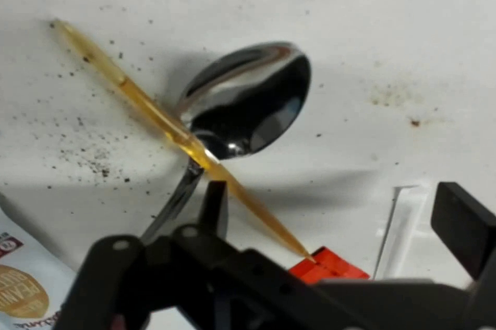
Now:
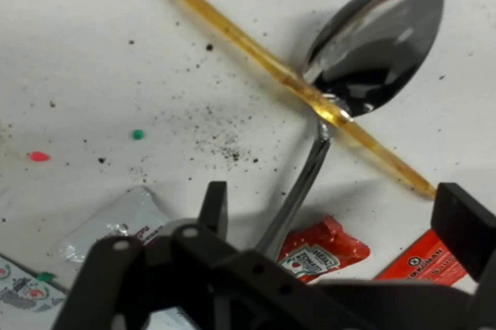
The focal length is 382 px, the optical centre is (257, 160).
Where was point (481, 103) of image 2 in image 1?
[349, 164]
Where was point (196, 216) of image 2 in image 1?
[52, 226]
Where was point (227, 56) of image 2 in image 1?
[104, 75]
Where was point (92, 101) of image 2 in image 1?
out of view
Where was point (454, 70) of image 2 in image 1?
[329, 131]
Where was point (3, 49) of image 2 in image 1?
out of view
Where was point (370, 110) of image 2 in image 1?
[246, 154]
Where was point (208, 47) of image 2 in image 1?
[86, 57]
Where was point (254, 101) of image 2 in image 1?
[132, 121]
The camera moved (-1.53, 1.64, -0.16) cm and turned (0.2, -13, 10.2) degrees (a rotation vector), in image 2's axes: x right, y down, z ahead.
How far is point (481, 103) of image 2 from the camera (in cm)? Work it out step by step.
Match in image 1: (349, 164)
Lens distortion: small
Without the rotation = (349, 164) rotated by (-0.2, 13, -10.2) degrees = (447, 140)
Shift in y = 140 - 103 = 37 px
Pixels from centre = 140 - 160 = -20 px
Depth = (focal length · move down - pixels from centre · move ahead) / shift = (382 · 1.64 - (-20) · (-0.16)) / 37 = (626.48 - 3.2) / 37 = 623.28 / 37 = 16.8 cm
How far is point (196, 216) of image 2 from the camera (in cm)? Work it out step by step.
Match in image 1: (52, 226)
Lens distortion: small
Without the rotation = (52, 226) rotated by (-0.2, 13, -10.2) degrees = (166, 247)
Shift in y = 247 - 216 = 31 px
Pixels from centre = 247 - 160 = 87 px
Depth = (focal length · move down - pixels from centre · move ahead) / shift = (382 · 1.64 - 87 · (-0.16)) / 31 = (626.48 - (-13.92)) / 31 = 640.4 / 31 = 20.7 cm
